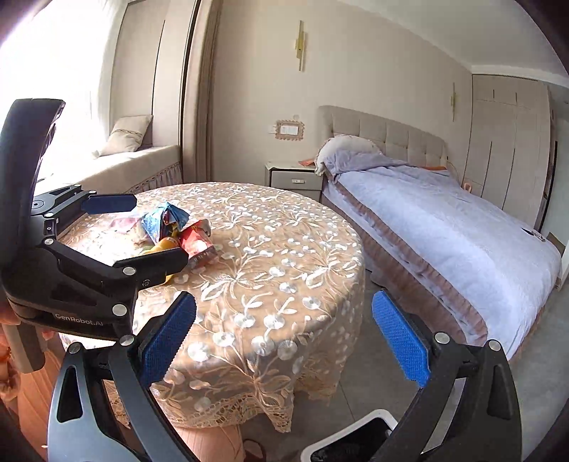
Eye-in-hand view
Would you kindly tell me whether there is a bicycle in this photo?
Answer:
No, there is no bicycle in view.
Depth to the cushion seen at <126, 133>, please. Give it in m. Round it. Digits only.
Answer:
1.2
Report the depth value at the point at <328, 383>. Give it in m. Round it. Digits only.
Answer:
0.4
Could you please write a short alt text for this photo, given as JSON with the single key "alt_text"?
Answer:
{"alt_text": "A black gripper in a bedroom, near a table with a lace cloth and a few colourful items, with a bed behind it."}
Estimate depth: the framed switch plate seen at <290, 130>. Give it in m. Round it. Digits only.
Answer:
2.0
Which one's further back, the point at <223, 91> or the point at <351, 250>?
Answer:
point at <223, 91>
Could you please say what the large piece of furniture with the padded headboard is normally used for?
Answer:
Sleeping or resting
